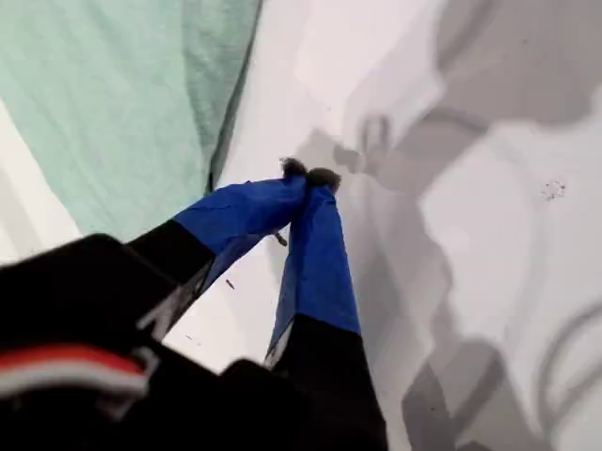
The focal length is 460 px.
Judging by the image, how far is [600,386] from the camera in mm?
136

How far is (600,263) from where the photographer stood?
12.7 cm

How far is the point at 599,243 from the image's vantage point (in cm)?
12.6
